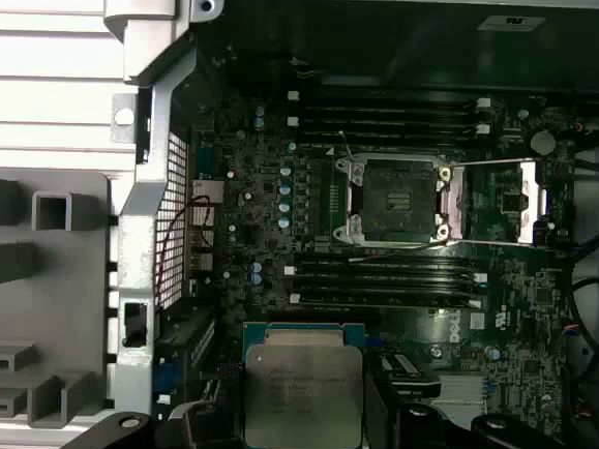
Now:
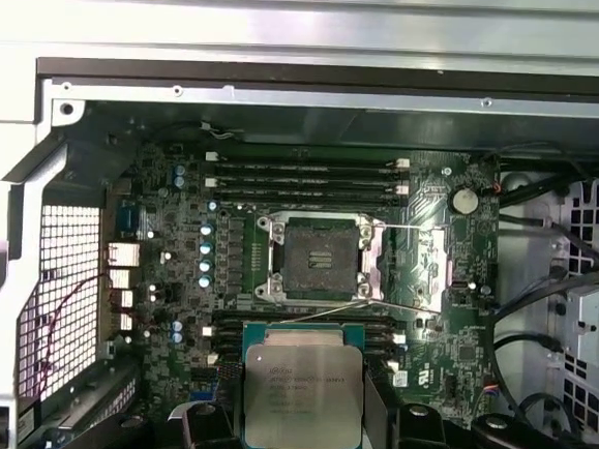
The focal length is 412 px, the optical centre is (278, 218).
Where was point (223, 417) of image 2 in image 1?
on the gripper
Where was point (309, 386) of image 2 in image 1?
moved
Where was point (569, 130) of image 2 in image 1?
out of view
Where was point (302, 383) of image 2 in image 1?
moved
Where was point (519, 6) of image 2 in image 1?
out of view
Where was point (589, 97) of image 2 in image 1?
out of view
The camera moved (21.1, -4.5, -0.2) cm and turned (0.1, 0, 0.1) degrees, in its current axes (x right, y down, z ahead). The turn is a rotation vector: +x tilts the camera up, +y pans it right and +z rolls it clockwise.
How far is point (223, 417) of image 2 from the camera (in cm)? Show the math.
Same point in image 1: it moves with the camera, so can't triangulate
Depth ≈ 10.4 cm
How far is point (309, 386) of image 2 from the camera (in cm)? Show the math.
Same point in image 1: it moved, so can't triangulate
Depth ≈ 15.1 cm
